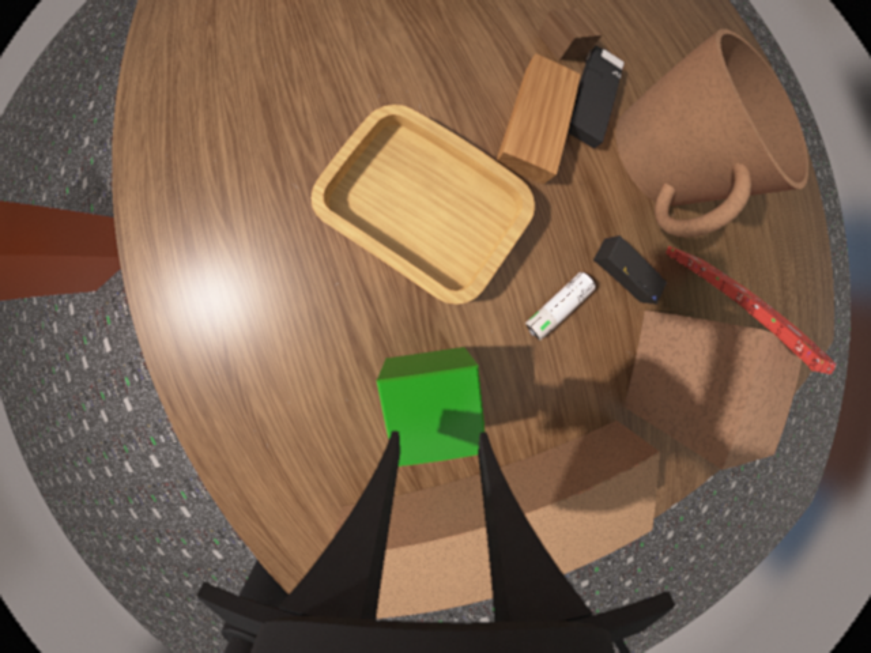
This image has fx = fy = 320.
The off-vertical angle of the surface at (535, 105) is 90 degrees.
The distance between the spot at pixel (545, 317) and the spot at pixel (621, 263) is 6.2 cm.
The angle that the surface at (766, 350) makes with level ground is 1 degree.
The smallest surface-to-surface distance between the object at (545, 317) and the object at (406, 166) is 3.6 cm.
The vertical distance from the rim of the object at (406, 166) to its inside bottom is 1.4 cm.
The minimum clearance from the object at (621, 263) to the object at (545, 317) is 1.6 cm.
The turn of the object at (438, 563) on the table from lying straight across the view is 17 degrees.
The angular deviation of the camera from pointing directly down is 8 degrees.
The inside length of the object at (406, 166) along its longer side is 9.9 cm.
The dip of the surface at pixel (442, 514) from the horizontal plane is 90 degrees.
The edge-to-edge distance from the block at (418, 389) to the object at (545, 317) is 4.1 cm.
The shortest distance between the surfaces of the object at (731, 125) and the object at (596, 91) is 1.2 cm.
